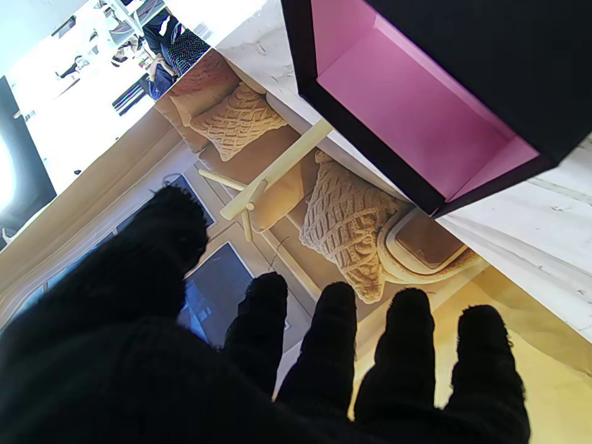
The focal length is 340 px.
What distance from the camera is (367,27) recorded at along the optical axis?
228mm

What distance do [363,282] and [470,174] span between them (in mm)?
344

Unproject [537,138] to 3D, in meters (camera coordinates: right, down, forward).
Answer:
(0.069, -0.024, 0.096)

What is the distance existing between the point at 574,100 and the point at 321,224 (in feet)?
1.689

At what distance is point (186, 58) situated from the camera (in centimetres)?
332.9

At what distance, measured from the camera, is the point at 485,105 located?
0.328 feet

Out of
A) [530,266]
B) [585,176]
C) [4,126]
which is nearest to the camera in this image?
[585,176]

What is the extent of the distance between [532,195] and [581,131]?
6.98 inches

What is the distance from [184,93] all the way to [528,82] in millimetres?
952

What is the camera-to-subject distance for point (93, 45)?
260.7 cm

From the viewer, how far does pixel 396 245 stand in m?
0.548

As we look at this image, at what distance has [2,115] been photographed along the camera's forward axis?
383.1cm

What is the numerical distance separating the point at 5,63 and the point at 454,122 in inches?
47.10

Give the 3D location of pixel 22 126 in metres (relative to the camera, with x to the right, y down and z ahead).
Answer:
(-3.201, -1.120, 3.886)

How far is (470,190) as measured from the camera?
0.582 ft

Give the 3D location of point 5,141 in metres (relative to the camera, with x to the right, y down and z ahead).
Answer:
(-3.368, -0.932, 3.847)

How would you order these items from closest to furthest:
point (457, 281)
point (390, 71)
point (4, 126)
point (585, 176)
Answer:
1. point (585, 176)
2. point (390, 71)
3. point (457, 281)
4. point (4, 126)

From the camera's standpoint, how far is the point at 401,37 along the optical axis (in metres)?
0.225

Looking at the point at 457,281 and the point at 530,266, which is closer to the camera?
the point at 530,266

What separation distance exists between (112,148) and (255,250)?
0.573m

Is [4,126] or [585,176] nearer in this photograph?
[585,176]

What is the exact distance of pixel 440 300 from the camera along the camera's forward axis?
489 millimetres

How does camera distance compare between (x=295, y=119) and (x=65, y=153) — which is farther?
(x=65, y=153)
